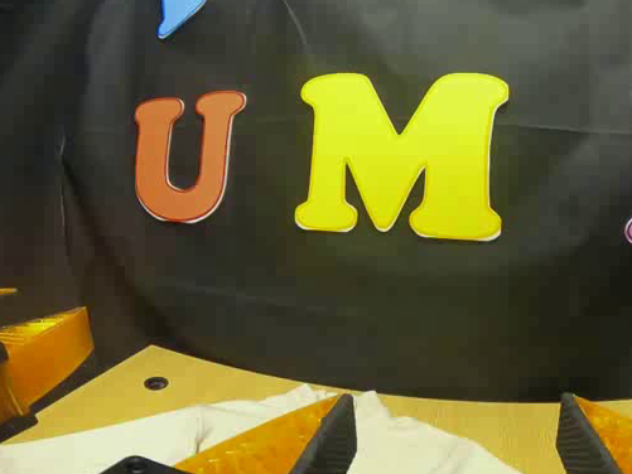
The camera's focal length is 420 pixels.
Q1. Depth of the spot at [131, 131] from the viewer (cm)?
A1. 86.0 centimetres

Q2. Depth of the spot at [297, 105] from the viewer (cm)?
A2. 68.8 centimetres

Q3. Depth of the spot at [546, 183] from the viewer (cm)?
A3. 54.4 centimetres

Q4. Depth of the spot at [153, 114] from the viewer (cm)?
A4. 82.2 centimetres

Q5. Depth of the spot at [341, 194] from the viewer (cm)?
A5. 67.6 centimetres

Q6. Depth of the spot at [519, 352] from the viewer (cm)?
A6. 62.1 centimetres

